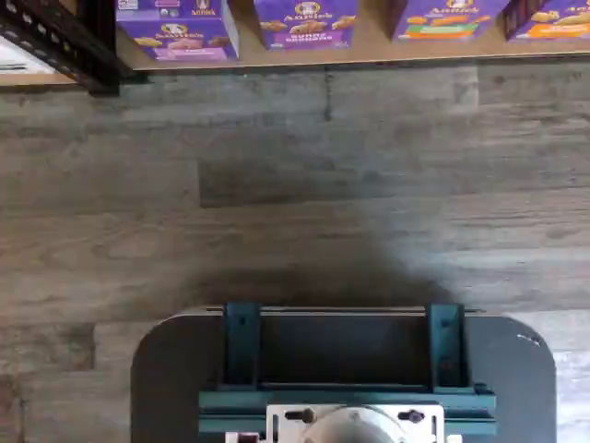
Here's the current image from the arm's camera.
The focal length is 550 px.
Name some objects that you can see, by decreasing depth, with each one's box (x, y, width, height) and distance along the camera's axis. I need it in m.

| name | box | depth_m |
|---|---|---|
| metal shelving rack | [0, 0, 142, 95] | 0.836 |
| purple snack box | [254, 0, 104, 50] | 0.806 |
| purple snack box | [116, 0, 123, 62] | 0.765 |

